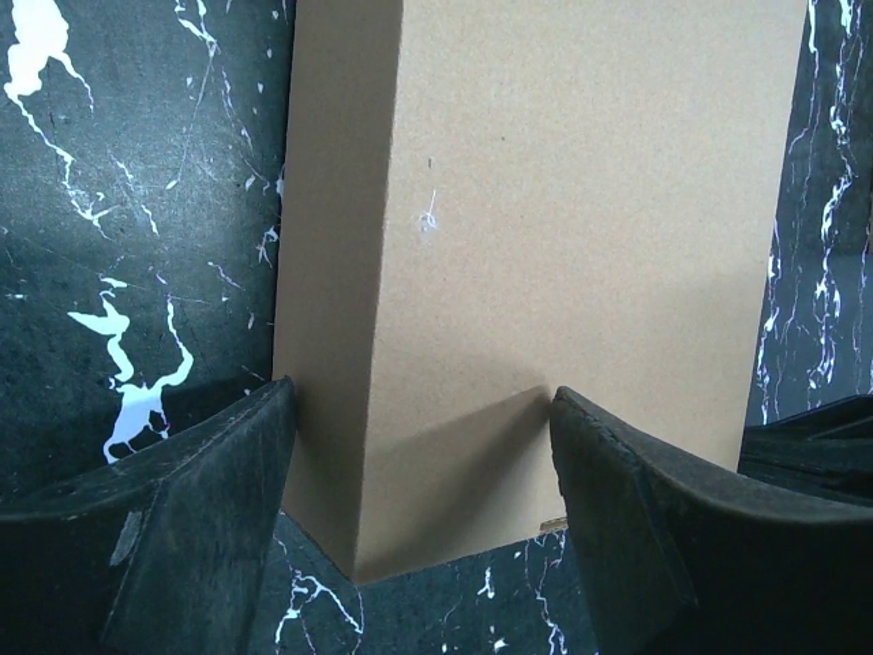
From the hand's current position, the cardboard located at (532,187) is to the right.
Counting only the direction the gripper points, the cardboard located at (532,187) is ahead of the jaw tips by 3.5 cm.
